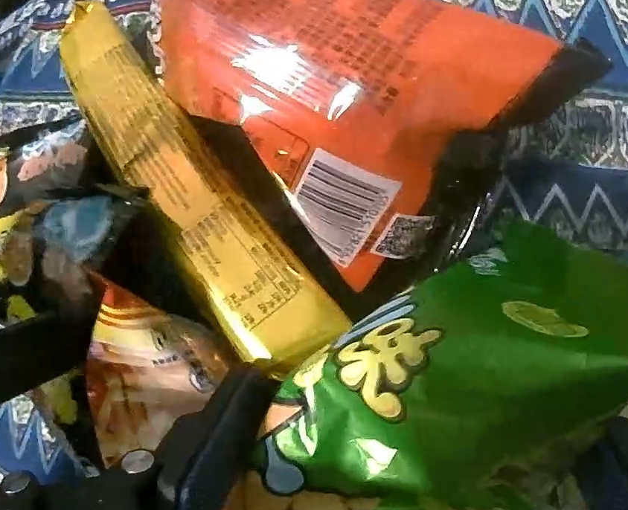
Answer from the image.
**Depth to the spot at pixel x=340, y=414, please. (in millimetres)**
Around 85 mm

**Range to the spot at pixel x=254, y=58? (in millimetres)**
Around 102 mm

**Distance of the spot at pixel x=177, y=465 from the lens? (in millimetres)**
Around 77 mm

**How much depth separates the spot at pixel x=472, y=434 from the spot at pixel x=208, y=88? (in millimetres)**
Around 39 mm

